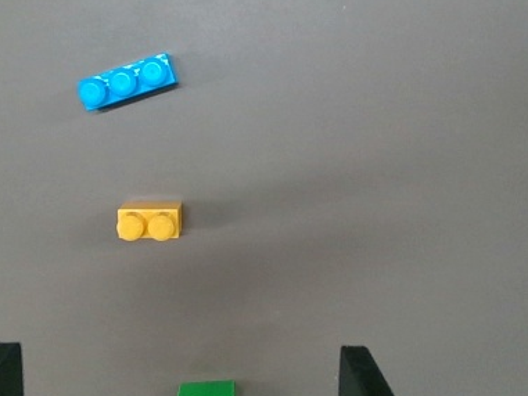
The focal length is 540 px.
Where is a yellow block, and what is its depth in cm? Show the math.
Location: (155, 220)
Edges: (118, 220), (180, 220)
Apparent size = 180 - 118 = 62 px
True size: about 6.3 cm
Depth = focal length * true size / apparent size = 540 * 6.3 / 62 = 54.9 cm
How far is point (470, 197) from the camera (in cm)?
57.9
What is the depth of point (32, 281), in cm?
60.2
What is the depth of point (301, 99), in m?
0.569
